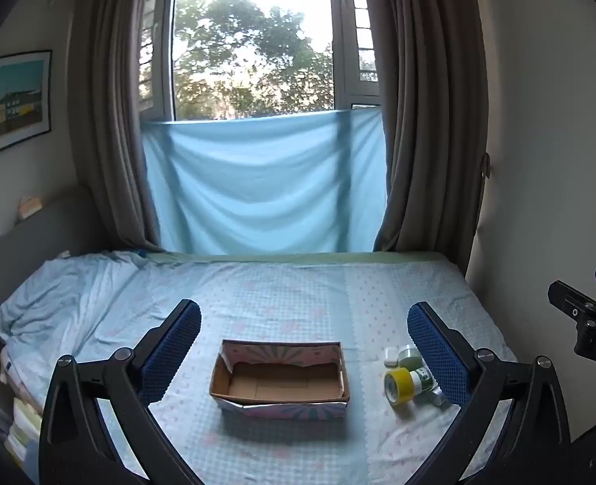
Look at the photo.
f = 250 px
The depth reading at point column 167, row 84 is 0.97 m.
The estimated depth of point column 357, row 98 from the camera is 0.98 m.
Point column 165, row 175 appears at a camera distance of 1.22 m.
